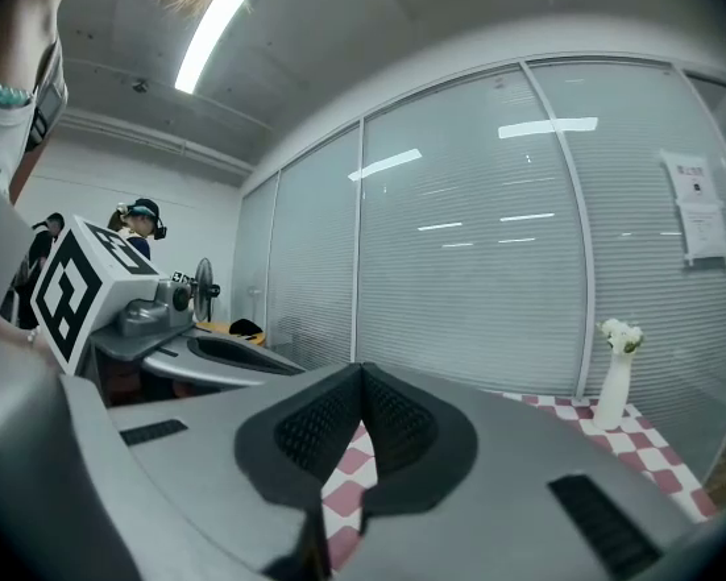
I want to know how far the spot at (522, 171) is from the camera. Its depth is about 606 millimetres.
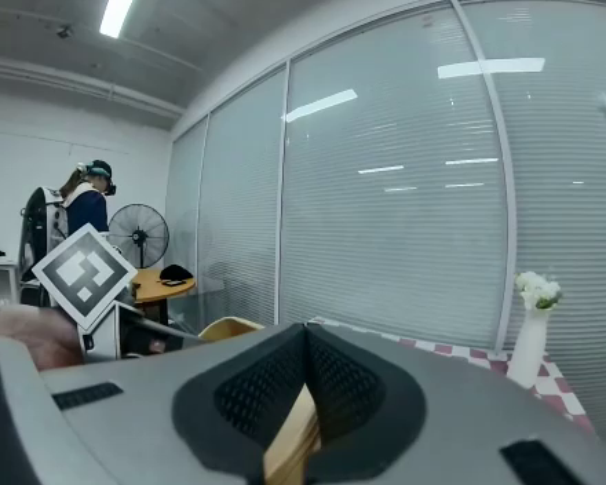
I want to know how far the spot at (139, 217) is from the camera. Its depth is about 2122 millimetres.
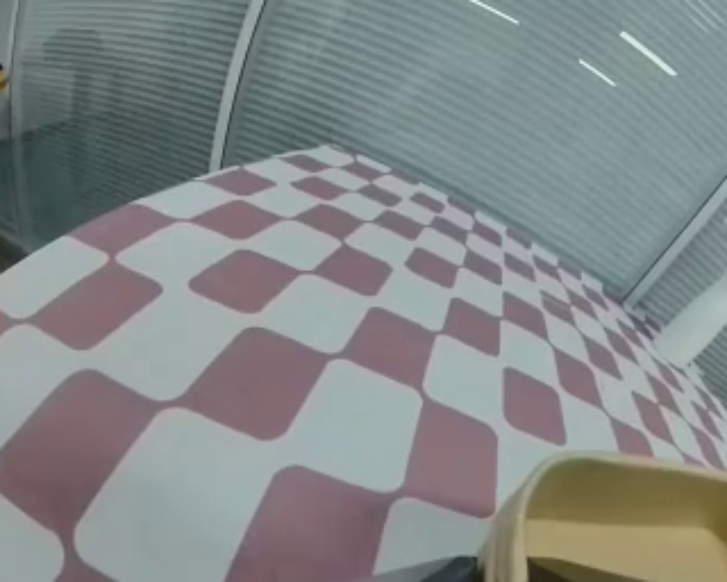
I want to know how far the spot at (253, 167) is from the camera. Its depth is about 515 millimetres.
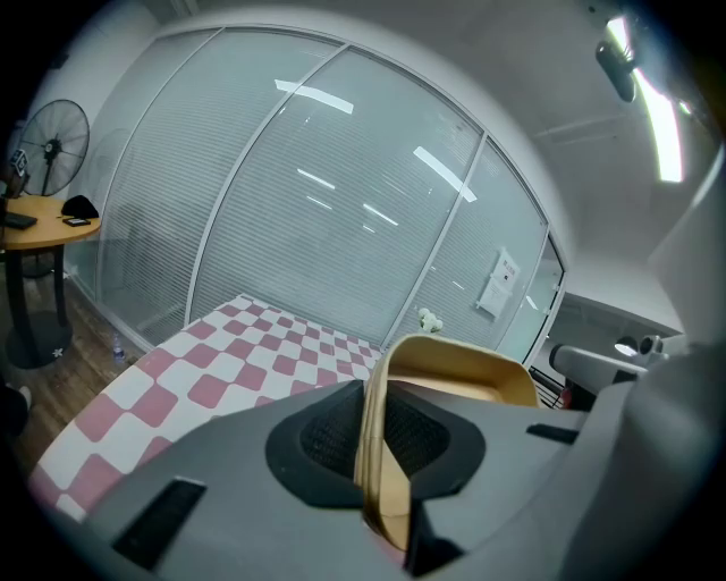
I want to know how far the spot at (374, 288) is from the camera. Its depth is about 876 millimetres.
